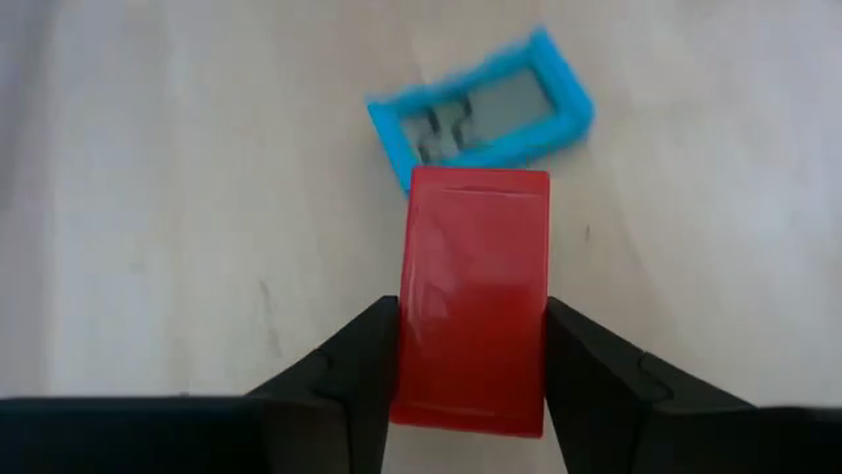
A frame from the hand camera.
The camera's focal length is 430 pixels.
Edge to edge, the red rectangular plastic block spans 3.3 cm.
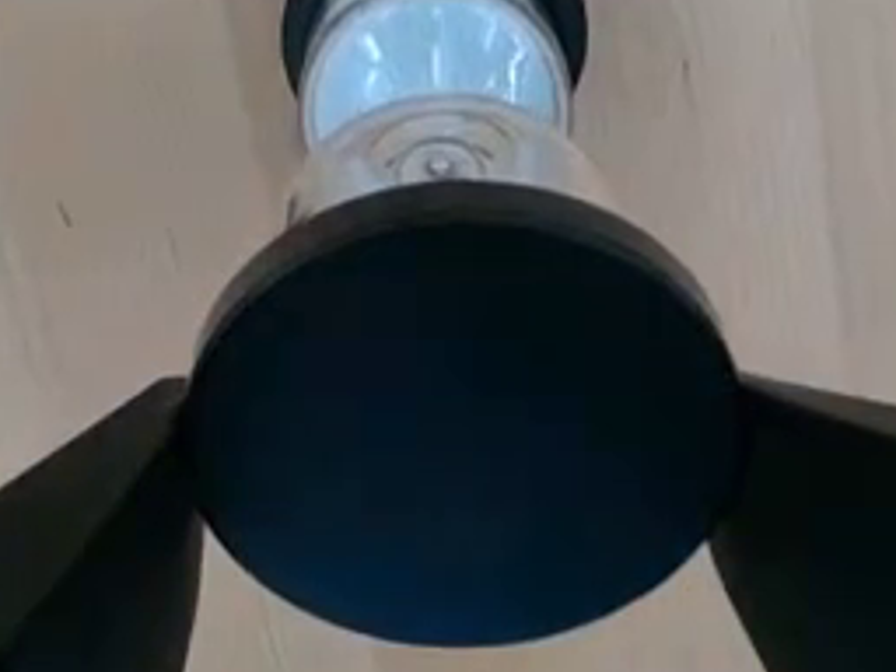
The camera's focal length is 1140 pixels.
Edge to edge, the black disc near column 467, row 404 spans 4.3 cm.
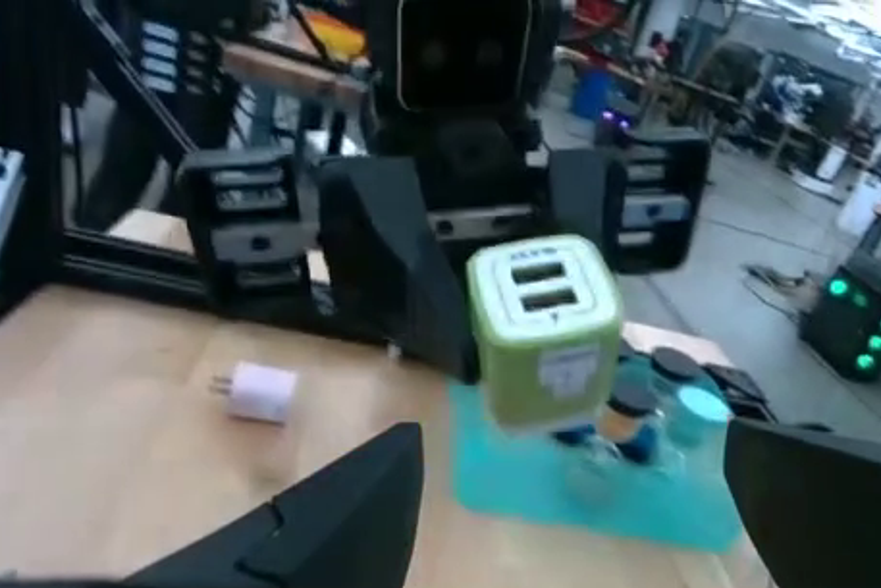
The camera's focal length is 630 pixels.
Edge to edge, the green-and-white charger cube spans 3.3 cm.
